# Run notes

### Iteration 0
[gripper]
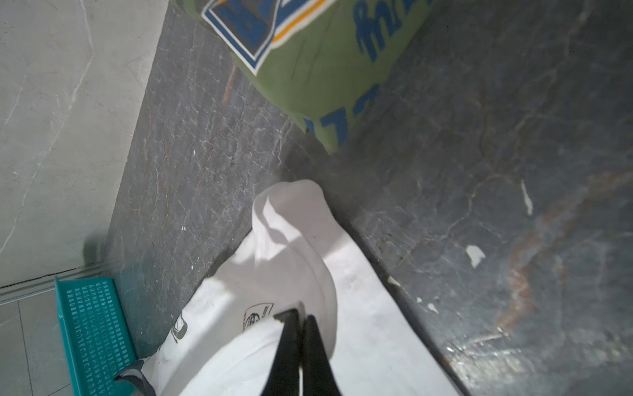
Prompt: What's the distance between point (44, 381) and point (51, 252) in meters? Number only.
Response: 0.316

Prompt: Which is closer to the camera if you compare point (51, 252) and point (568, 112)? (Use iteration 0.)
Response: point (568, 112)


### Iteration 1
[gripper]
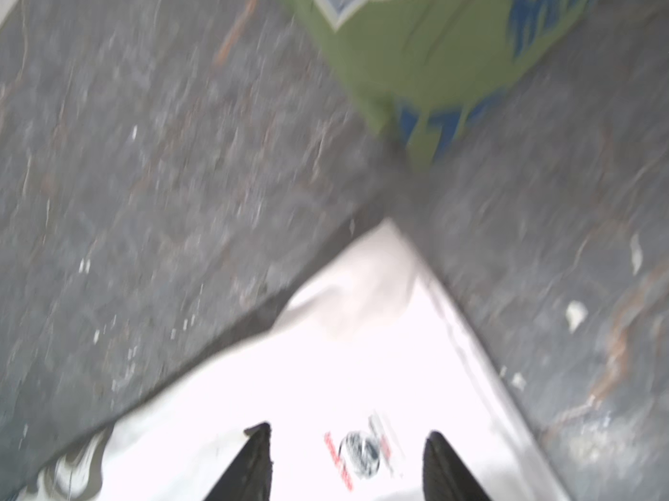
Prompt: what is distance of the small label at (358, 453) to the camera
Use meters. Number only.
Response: 0.181

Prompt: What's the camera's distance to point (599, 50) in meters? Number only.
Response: 0.134

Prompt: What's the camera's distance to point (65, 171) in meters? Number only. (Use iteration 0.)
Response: 0.425

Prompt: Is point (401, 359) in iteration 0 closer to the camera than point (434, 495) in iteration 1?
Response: no


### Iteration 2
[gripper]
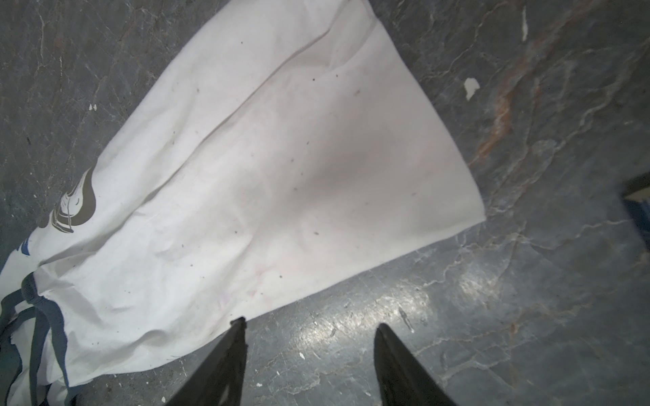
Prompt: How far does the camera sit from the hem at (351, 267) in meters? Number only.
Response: 0.165

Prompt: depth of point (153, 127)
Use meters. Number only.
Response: 0.187

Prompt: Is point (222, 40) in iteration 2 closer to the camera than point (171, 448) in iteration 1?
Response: yes

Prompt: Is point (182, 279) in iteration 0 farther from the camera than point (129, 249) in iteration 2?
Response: yes

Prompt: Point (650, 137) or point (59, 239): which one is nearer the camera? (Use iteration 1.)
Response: point (650, 137)

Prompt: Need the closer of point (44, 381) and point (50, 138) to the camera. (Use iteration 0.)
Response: point (50, 138)

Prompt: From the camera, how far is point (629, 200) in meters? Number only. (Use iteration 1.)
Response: 0.130

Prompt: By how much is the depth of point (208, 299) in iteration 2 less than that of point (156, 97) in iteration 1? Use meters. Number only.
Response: 0.033

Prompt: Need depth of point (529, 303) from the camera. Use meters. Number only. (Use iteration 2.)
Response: 0.135

